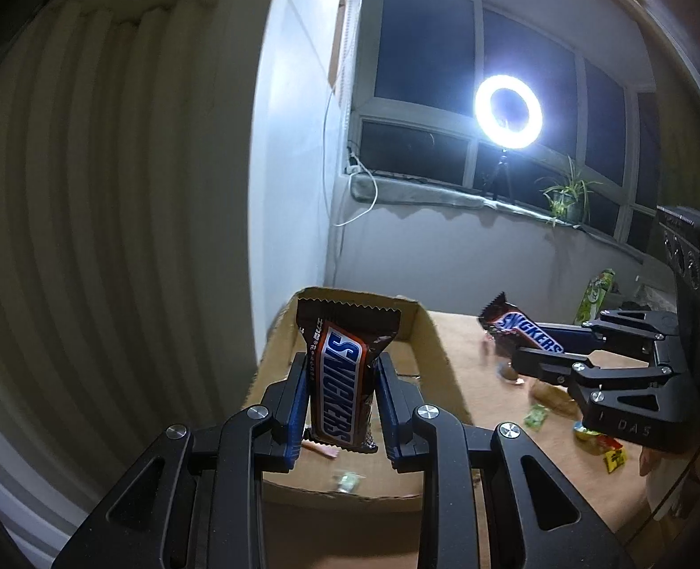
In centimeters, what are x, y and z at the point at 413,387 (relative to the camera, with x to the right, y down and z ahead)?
(2.4, 3.8, 9.4)

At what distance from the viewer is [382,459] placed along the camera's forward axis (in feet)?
0.654

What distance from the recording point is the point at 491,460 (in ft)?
0.201

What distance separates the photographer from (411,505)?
0.423 ft

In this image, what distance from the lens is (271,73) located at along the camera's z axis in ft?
0.461

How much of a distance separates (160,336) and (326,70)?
0.456 meters

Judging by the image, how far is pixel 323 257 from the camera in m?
0.748

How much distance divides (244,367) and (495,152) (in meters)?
1.728

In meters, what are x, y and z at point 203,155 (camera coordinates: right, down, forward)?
(-0.091, -0.082, 0.141)

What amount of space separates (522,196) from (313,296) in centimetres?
165.3

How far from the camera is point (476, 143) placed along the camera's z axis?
1.333 metres

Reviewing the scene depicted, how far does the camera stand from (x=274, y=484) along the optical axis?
4.69 inches

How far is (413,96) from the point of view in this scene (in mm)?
1247

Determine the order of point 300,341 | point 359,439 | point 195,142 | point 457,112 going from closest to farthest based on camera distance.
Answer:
point 359,439, point 195,142, point 300,341, point 457,112

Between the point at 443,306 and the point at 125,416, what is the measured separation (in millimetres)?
908

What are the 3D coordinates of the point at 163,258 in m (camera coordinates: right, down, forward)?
(-0.142, -0.021, 0.174)

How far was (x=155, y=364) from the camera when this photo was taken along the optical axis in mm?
223

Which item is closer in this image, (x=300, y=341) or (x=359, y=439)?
(x=359, y=439)

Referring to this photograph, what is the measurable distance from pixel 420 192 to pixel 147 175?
2.436ft

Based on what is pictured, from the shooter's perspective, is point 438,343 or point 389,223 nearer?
point 438,343

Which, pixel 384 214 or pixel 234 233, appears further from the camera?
pixel 384 214

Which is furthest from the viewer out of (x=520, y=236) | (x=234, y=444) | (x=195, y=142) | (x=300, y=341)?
(x=520, y=236)

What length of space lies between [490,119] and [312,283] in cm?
79.3
